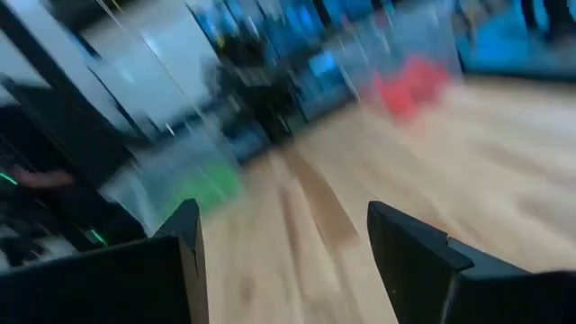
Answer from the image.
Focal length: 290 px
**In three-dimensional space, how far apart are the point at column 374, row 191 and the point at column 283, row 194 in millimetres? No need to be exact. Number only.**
181

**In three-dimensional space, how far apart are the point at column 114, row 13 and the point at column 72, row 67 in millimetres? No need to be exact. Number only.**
698

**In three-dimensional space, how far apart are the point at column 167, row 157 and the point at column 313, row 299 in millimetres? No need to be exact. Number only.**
388

